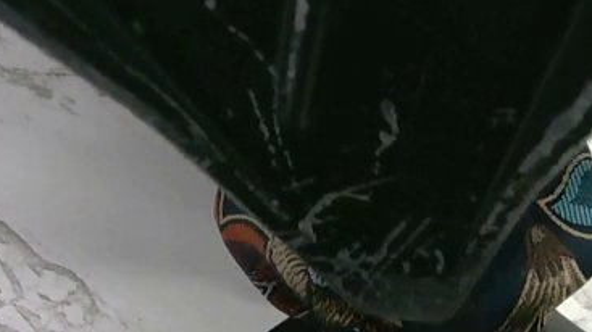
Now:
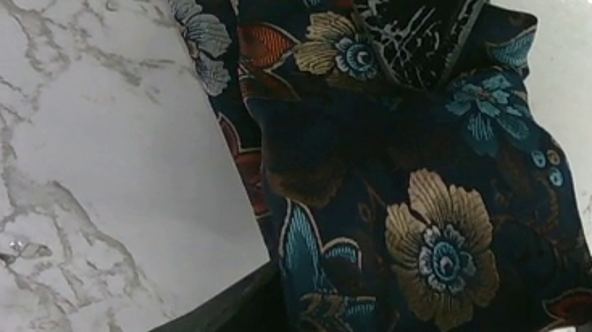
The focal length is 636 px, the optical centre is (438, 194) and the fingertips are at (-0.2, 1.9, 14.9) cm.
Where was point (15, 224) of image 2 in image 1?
out of view
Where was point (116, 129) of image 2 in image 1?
[39, 149]
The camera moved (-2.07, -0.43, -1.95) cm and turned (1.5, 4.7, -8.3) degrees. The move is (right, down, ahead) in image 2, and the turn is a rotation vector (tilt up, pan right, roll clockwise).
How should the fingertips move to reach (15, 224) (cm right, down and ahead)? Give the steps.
Same point in image 1: out of view, so can't triangulate
Depth by eye ~ 15.7 cm
Right of the camera ~ -10.6 cm
Down from the camera ~ 0.8 cm
From the fingertips = (right, down, depth) - fingertips = (-10.6, 0.8, 15.7) - (-0.2, 1.9, 14.9) = (-10.4, -1.1, 0.8) cm
Between the fingers? no
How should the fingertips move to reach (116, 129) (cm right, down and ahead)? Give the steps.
Same point in image 1: (39, 149)
Lens distortion: small
Corrected for the turn = (39, 149) rotated by (-1.5, -4.7, 8.3) degrees = (-26, 99)
Parallax in x = -26 - 116 = -142 px
Pixels from centre = -26 - 438 = -464 px
Depth = (focal length * move right - pixels from centre * move ahead) / parallax = (636 * (-2.07) - (-464) * (-1.95)) / (-142) = (-1316.52 - 904.8) / (-142) = -2221.32 / (-142) = 15.6 cm
Right of the camera = (x - centre x) * depth / focal length = (116 - 438) * 15.6 / 636 = -7.9 cm
Down from the camera = (y - centre y) * depth / focal length = (129 - 194) * 15.6 / 636 = -1.6 cm
From the fingertips = (right, down, depth) - fingertips = (-7.9, -1.6, 15.6) - (-0.2, 1.9, 14.9) = (-7.7, -3.5, 0.7) cm
Between the fingers? no
